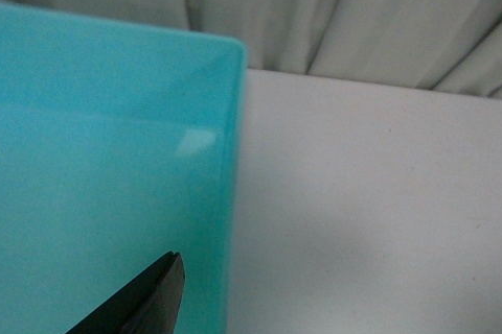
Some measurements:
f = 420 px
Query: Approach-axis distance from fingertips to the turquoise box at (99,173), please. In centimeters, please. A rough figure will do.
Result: Roughly 22 centimeters.
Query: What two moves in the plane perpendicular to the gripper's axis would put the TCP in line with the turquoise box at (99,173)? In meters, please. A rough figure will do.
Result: Go 0.18 meters left and 0.11 meters down.
